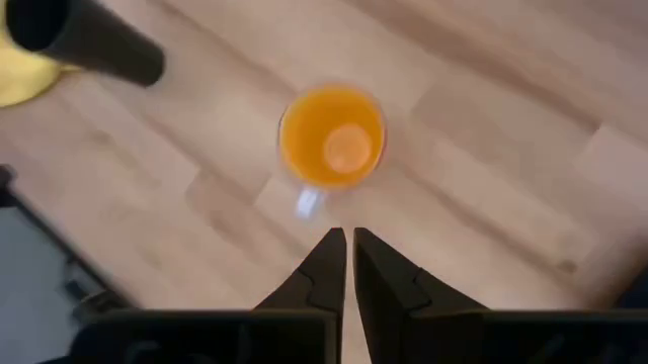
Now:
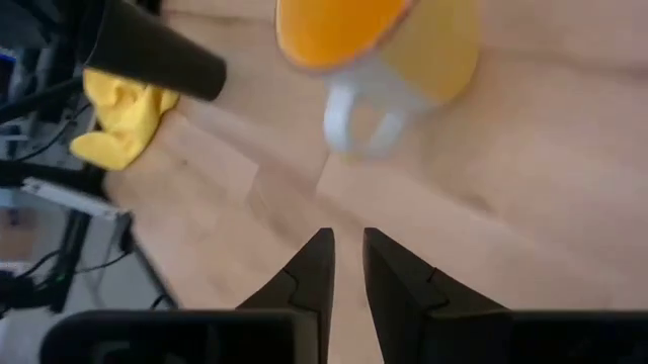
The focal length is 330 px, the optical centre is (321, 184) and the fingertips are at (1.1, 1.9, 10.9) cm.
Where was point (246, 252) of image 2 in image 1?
[184, 237]
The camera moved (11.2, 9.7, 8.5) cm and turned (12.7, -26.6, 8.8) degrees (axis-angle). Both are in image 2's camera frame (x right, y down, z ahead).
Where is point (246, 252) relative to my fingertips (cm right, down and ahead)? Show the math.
Match in image 1: (184, 237)
Lens distortion: small
Corrected for the turn = (184, 237) rotated by (-12.7, 26.6, -8.8) degrees = (356, 319)
Shift in x = 356 − 246 = 110 px
Pixels from centre = 356 − 321 = 35 px
Depth = (focal length × move right − pixels from centre × move ahead) / shift = (330 × 11.2 − 35 × 8.5) / 110 = (3696 − 297.5) / 110 = 3398.5 / 110 = 30.9 cm
Right of the camera = (x − centre x) × depth / focal length = (246 − 321) × 30.9 / 330 = -7.0 cm
Down from the camera = (y − centre y) × depth / focal length = (252 − 184) × 30.9 / 330 = 6.4 cm
Offset = (right, down, depth) − fingertips = (-7.0, 6.4, 30.9) − (1.1, 1.9, 10.9) = (-8.1, 4.5, 20.0) cm
Between the fingers? no
